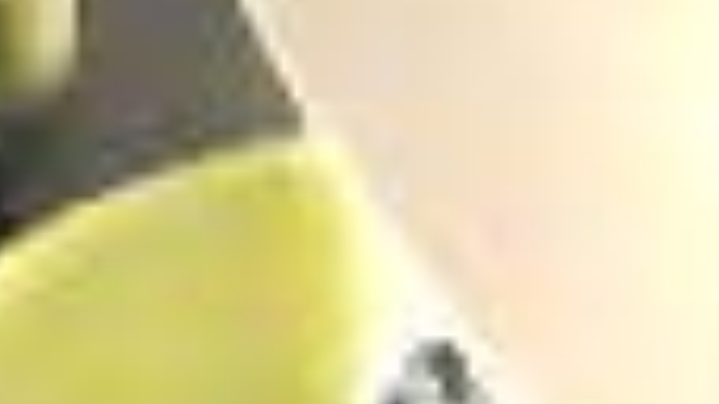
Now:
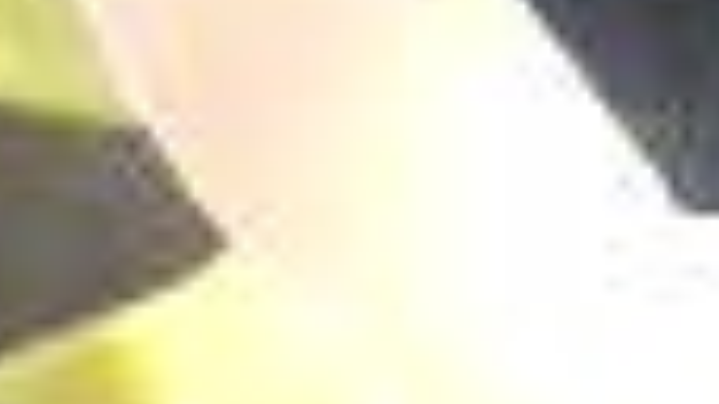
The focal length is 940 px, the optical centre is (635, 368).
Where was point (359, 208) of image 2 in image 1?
out of view
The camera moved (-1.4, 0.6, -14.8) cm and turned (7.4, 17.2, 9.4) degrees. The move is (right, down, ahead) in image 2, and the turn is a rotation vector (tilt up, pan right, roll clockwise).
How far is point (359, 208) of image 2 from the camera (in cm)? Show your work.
In image 1: out of view, so can't triangulate
Estimated depth ≈ 30.0 cm
